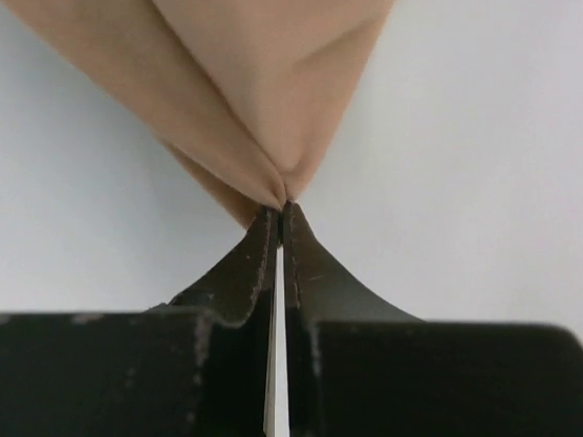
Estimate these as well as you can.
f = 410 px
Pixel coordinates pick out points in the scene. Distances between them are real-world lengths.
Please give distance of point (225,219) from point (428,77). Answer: 9.6 cm
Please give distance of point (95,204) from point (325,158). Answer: 9.0 cm
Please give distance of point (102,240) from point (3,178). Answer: 4.0 cm
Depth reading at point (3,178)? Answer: 14.3 cm
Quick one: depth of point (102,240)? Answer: 15.7 cm
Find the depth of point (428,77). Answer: 15.8 cm
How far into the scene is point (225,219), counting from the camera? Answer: 16.4 cm
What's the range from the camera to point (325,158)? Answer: 16.3 cm
